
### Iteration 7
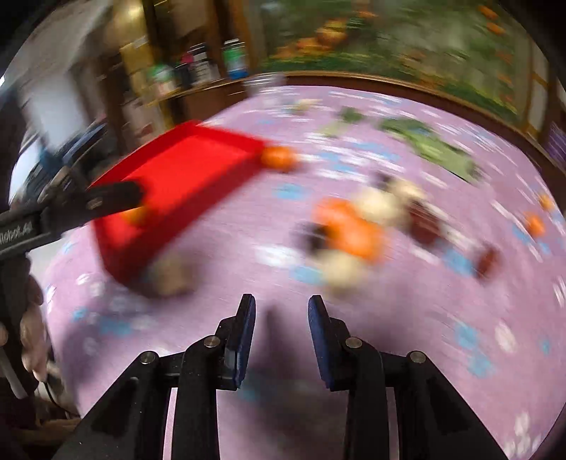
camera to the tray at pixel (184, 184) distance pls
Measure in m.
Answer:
0.262 m
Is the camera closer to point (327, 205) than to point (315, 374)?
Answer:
no
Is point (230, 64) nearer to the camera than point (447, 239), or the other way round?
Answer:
point (447, 239)
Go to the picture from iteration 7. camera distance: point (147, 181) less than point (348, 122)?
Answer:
yes

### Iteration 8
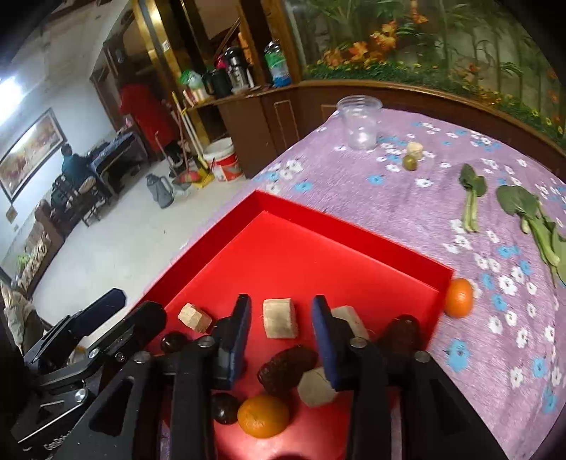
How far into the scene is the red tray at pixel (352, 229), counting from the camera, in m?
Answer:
0.189 m
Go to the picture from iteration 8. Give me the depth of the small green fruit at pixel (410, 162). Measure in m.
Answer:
0.262 m
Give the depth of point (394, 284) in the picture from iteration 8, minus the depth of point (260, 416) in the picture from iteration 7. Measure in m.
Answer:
0.070 m
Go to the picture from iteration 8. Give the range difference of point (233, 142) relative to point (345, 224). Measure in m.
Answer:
1.351 m
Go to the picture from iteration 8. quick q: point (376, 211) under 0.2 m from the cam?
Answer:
no
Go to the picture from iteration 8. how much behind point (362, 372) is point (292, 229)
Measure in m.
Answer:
0.179 m
